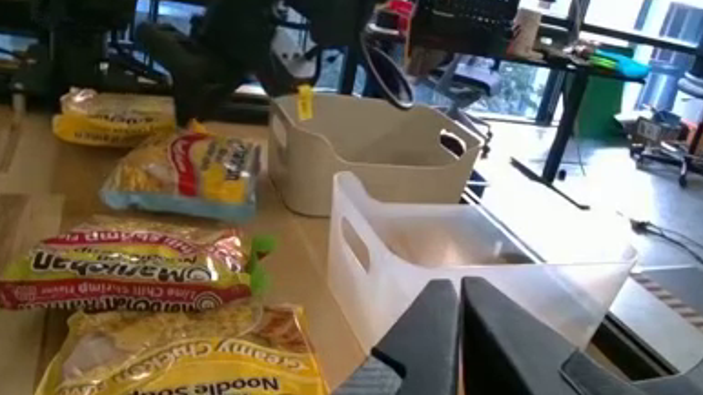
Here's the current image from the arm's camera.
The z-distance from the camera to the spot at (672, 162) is 448.3 cm.
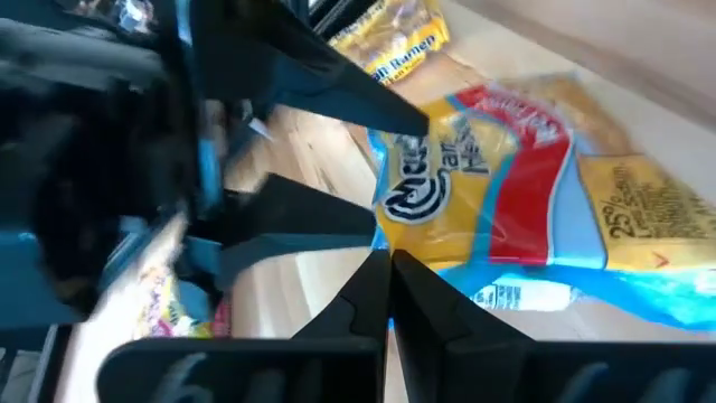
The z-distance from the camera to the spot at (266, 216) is 15.8 cm.
